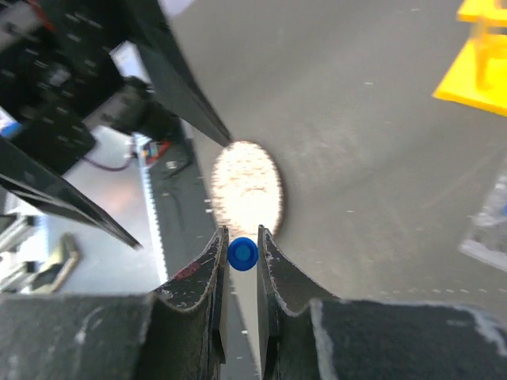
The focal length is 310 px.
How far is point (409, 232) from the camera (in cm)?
33.9
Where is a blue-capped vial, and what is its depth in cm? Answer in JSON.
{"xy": [243, 252], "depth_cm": 12.7}
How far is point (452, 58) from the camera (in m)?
0.354
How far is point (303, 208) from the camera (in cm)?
41.1
